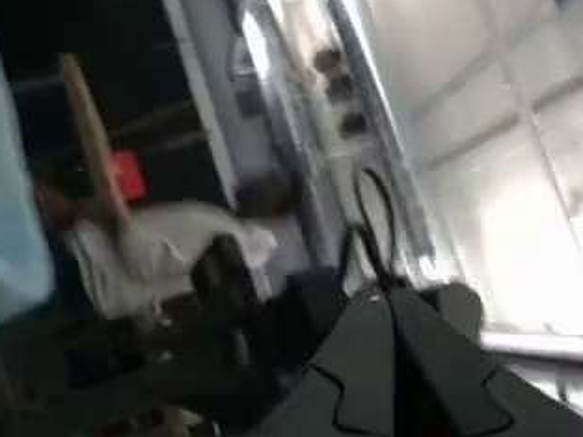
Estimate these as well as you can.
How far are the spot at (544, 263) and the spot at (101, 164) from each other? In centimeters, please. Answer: 251 centimeters.
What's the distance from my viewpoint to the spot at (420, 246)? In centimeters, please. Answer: 448 centimeters.
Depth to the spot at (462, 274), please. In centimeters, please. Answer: 440 centimeters.
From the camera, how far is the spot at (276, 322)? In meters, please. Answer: 0.46 meters.
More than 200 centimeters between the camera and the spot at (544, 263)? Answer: Yep.
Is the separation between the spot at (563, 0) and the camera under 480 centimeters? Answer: Yep.
